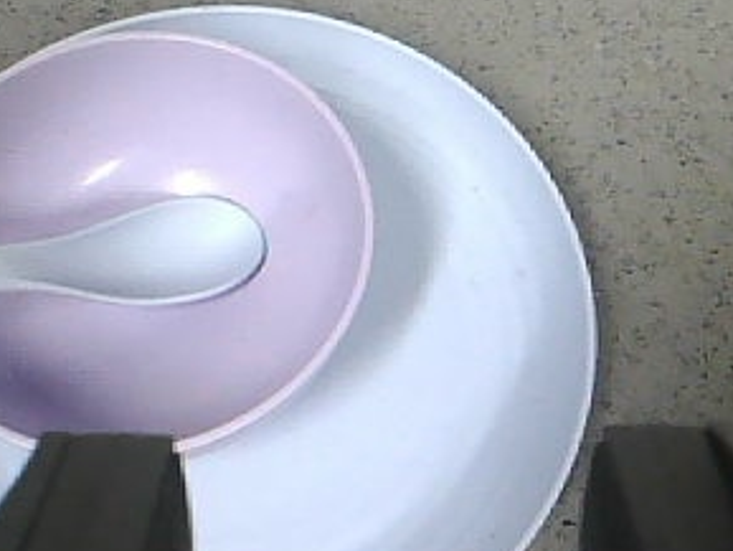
lens-to-surface at [577, 323] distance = 38.0 centimetres.
the surface at [678, 397] depth (from camera) = 39.7 centimetres.
the surface at [303, 92] depth from viewpoint = 37.3 centimetres.
the surface at [577, 323] to the surface at [561, 100] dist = 10.2 centimetres.
